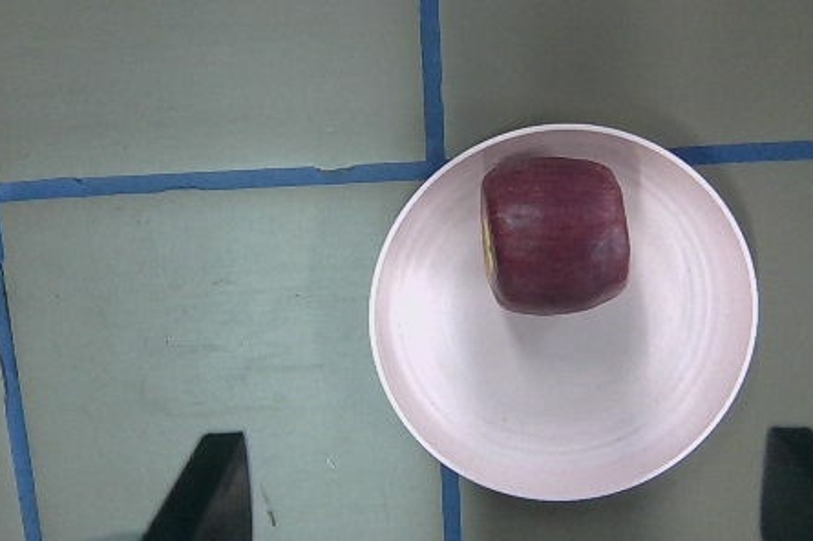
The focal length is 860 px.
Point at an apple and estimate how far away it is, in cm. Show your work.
Location: (550, 211)
Edges: (553, 158), (559, 313)
Apparent span = sqrt((559 - 553)**2 + (313 - 158)**2) = 155 px
Physical span ~ 7.2 cm
Depth = focal length * physical span / apparent span = 860 * 7.2 / 155 = 39.9 cm
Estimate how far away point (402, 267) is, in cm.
44.3
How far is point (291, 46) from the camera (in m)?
0.43
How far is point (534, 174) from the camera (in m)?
0.40
